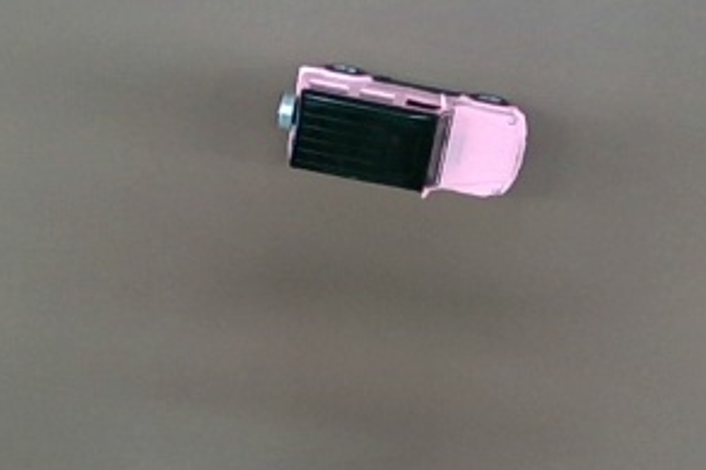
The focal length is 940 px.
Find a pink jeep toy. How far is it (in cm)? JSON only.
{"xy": [362, 126], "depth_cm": 47.2}
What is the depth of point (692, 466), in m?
0.586
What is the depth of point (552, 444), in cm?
58.3
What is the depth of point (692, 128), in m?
0.513
